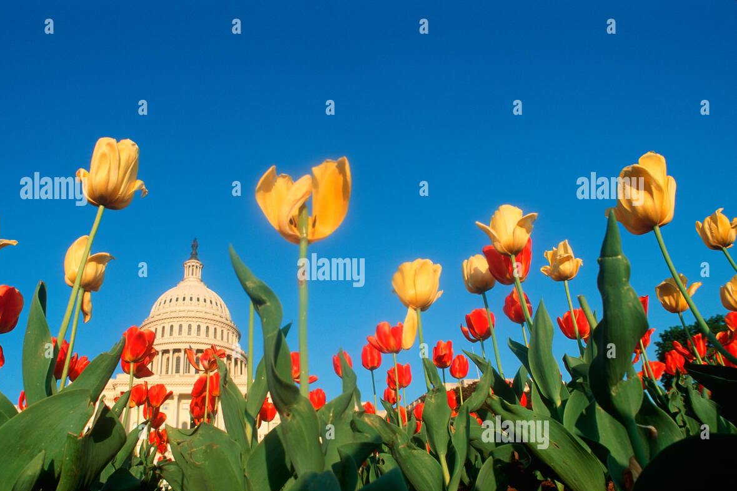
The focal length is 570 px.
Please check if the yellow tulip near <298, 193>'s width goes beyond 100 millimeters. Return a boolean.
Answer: False
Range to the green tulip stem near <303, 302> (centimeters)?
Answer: 39.1 centimeters.
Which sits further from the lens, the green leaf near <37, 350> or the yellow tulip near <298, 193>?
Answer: the green leaf
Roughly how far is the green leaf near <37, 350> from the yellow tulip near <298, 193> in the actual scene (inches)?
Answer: About 12.3 inches apart.
